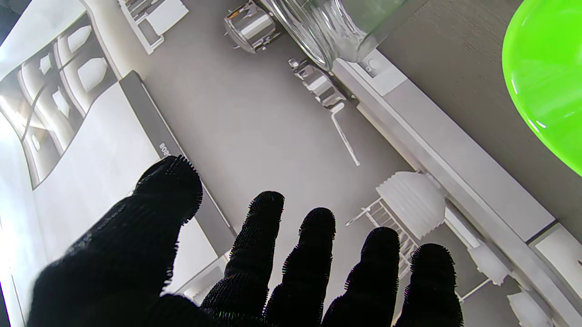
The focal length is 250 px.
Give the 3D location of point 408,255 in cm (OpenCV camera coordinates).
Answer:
(20.0, 13.0, 39.7)

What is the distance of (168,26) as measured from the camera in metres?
0.62

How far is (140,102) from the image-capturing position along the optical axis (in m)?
0.58

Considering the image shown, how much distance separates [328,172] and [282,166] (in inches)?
3.41

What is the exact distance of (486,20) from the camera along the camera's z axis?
0.23 metres

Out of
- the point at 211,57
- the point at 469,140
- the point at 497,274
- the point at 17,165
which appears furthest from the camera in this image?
the point at 17,165

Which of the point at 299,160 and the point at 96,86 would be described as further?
the point at 96,86

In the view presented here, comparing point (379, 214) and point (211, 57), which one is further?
point (211, 57)

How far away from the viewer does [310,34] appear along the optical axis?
189 mm

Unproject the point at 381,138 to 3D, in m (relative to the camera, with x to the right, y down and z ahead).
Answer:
(0.175, -0.064, 0.448)

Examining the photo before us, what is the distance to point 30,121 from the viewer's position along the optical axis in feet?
2.38

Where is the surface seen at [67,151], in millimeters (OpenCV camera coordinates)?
(-584, -59, 661)

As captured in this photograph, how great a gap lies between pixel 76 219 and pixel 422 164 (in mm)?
798

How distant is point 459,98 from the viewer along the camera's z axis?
1.182ft

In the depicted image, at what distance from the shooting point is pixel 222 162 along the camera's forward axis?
1.661 ft

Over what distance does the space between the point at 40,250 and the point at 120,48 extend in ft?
1.86

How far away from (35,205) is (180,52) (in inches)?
23.18

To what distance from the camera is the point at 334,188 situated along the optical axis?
44.6 cm

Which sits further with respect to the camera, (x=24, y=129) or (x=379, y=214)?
(x=24, y=129)

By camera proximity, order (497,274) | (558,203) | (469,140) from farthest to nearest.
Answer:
(469,140)
(497,274)
(558,203)

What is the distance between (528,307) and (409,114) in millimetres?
342

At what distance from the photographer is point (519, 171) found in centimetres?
36.4

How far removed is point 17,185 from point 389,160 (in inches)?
39.93
